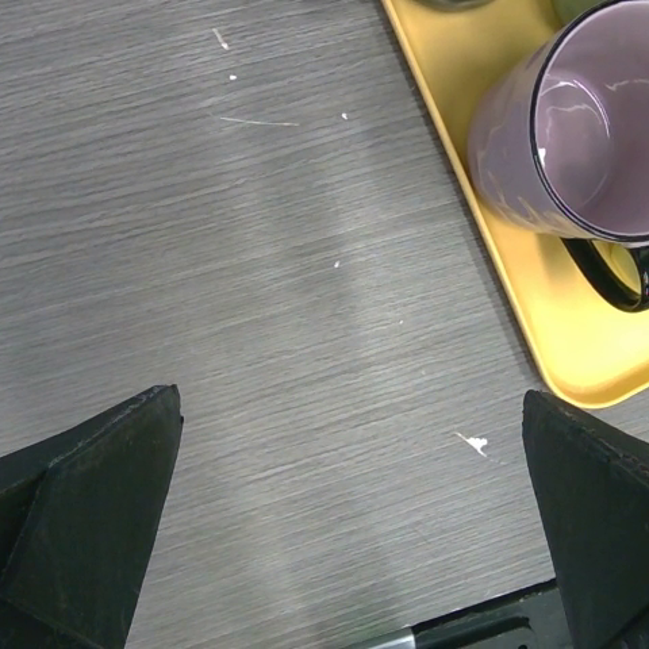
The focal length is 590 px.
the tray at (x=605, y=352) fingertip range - 22.6cm.
